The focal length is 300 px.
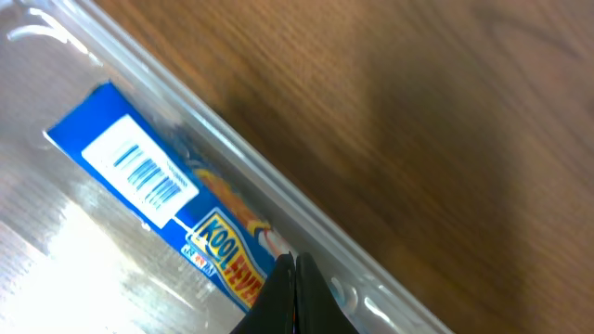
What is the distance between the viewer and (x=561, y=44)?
271mm

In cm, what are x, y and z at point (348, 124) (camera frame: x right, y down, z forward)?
(4.0, -3.0, 22.4)

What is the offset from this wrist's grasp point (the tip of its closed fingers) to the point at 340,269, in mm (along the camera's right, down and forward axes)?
(33, 40, 120)

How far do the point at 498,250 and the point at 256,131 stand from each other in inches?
8.52

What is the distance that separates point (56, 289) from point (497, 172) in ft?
1.07

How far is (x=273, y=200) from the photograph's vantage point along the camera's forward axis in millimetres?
209

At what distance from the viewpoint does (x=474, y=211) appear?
0.790 ft

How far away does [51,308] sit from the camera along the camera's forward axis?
17.8cm

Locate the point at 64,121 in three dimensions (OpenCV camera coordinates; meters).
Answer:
(-0.070, -0.014, 0.091)

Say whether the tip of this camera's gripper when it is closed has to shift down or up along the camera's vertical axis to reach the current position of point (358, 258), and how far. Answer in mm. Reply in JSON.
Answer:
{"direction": "down", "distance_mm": 33}

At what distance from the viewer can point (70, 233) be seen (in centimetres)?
18.2

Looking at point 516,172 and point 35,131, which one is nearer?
point 35,131

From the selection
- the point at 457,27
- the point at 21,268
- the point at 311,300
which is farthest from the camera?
the point at 457,27

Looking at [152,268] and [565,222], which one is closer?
[152,268]

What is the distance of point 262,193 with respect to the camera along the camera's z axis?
208 mm

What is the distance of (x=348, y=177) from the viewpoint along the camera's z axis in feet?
0.73

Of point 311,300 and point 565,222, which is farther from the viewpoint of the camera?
point 565,222

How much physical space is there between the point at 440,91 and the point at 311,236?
6.12 inches

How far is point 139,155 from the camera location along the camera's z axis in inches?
3.78

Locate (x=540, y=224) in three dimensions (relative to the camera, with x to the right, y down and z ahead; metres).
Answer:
(0.209, 0.050, 0.253)

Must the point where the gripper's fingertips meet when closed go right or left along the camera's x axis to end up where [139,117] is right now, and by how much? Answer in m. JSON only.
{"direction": "left", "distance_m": 0.050}

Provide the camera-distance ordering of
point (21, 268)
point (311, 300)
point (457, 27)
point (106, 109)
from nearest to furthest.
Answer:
point (311, 300) → point (106, 109) → point (21, 268) → point (457, 27)

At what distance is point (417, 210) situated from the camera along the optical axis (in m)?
0.23

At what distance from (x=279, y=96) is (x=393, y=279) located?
6.26 inches

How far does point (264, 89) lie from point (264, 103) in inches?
0.40

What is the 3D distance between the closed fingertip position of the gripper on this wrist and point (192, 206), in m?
0.04

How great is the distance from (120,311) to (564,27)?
0.42 meters
